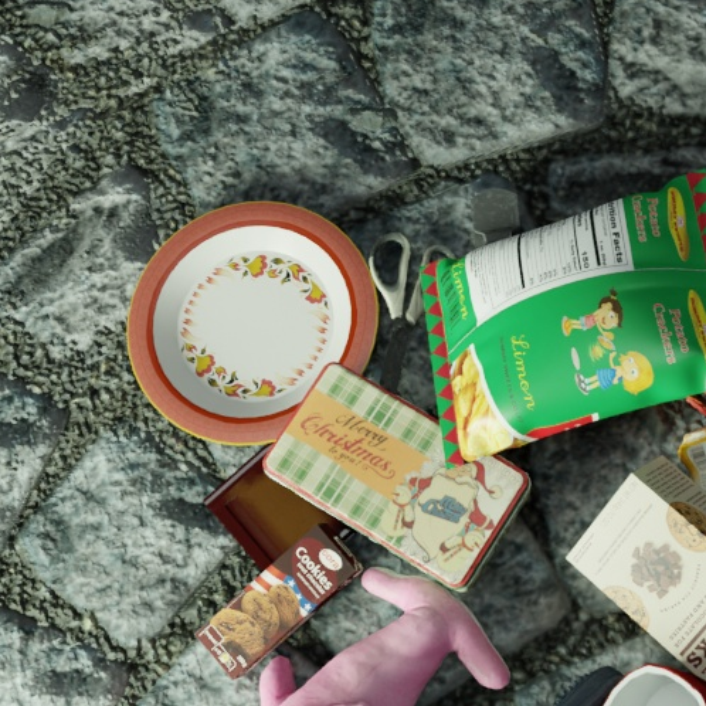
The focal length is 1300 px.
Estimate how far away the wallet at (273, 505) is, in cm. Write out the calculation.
Endpoints: (258, 452), (336, 536)
Actual size ≈ 10.0 cm
Apparent size = √((336 − 258)² + (536 − 452)²) = 115 px
Depth = focal length × actual size ÷ apparent size = 1300 × 10.0 ÷ 115 = 113.0 cm
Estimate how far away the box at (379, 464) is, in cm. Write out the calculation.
Endpoints: (297, 412), (499, 536)
Actual size ≈ 19.7 cm
Apparent size = √((499 − 297)² + (536 − 412)²) = 237 px
Depth = focal length × actual size ÷ apparent size = 1300 × 19.7 ÷ 237 = 108.1 cm
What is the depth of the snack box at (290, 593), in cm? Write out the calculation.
Endpoints: (214, 658), (342, 545)
Actual size ≈ 14.3 cm
Apparent size = √((342 − 214)² + (658 − 545)²) = 171 px
Depth = focal length × actual size ÷ apparent size = 1300 × 14.3 ÷ 171 = 108.7 cm
